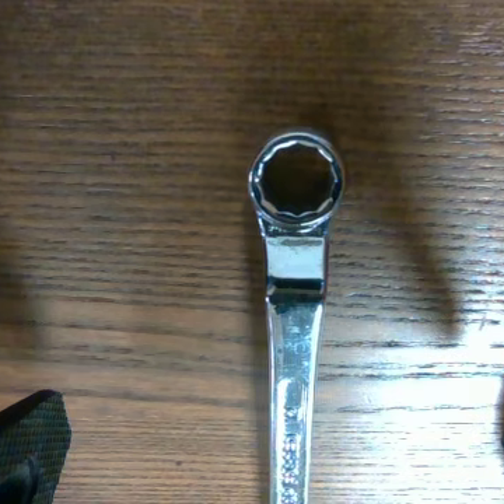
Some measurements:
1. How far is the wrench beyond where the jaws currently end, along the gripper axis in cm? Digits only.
1.2
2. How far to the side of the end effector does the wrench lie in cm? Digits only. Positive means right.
0.2
